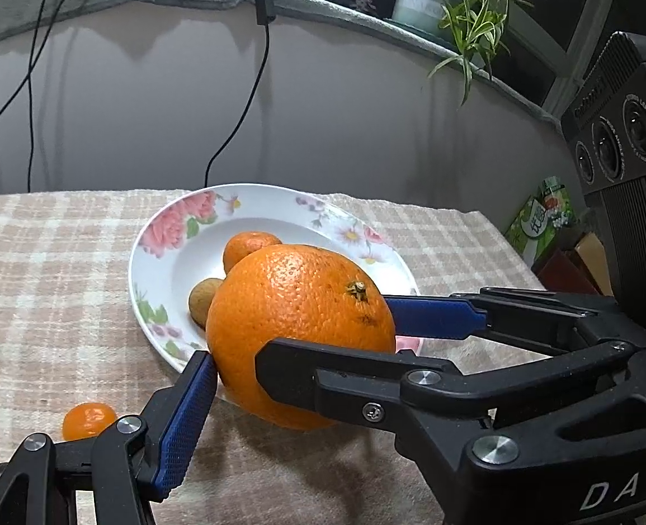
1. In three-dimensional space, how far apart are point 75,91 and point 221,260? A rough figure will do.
0.31 m
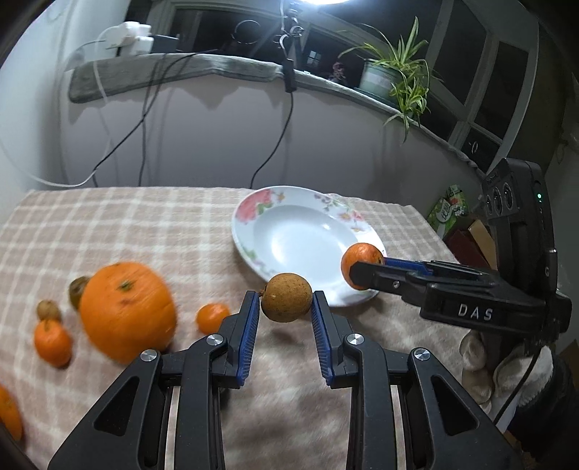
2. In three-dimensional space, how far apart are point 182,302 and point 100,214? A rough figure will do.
0.17 m
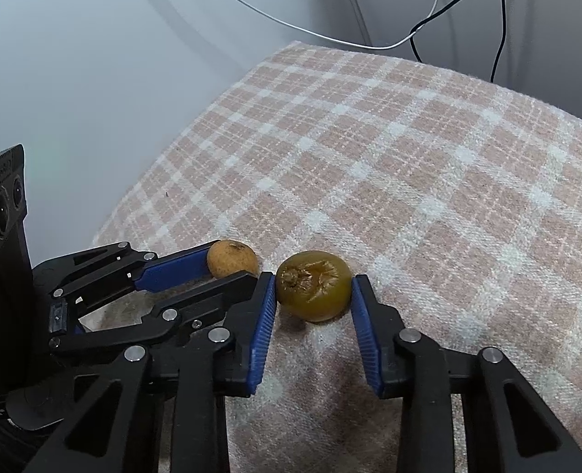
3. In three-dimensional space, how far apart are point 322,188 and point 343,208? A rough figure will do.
0.02 m
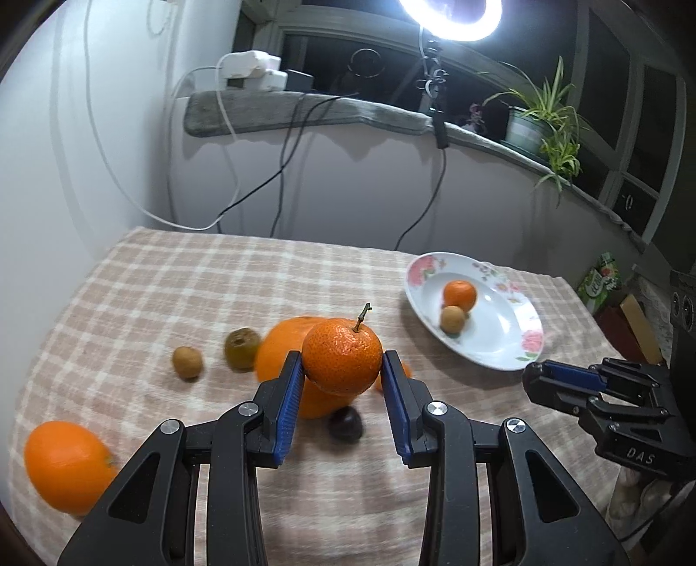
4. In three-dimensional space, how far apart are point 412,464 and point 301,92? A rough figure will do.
0.48 m
